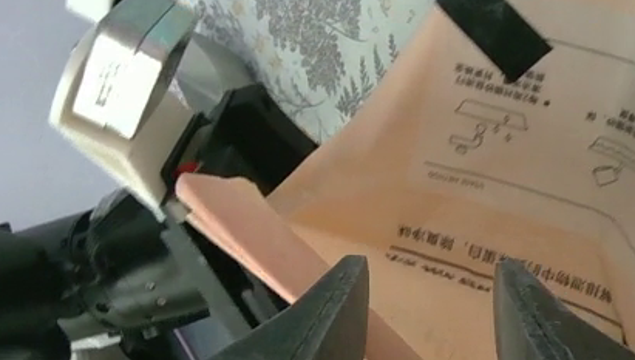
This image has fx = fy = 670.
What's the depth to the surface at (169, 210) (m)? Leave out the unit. 0.259
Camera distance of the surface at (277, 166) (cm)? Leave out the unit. 30.0
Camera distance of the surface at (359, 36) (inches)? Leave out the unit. 18.2
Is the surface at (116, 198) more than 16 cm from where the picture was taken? yes
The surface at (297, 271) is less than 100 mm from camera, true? no
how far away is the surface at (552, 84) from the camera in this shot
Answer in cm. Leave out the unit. 20.0
